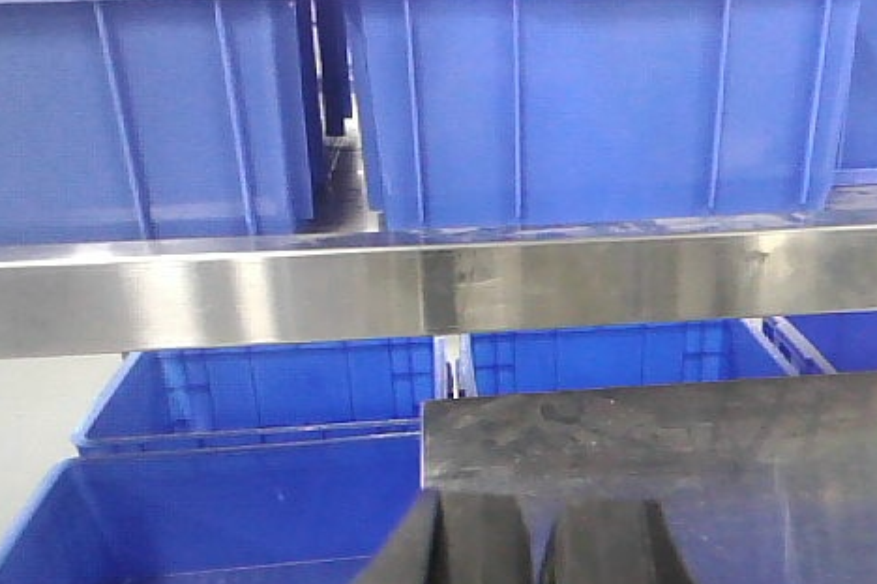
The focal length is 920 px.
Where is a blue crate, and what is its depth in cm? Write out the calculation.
Pixel: (521, 79)
Edges: (357, 93), (848, 81)
Size in the image = √((848 − 357)² + (93 − 81)²) = 491 px
True size ≈ 32.9 cm
Distance = focal length × true size / size in the image = 920 × 32.9 / 491 = 61.6 cm
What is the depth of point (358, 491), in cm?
112.3
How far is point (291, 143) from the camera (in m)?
0.580
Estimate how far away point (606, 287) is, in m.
0.576
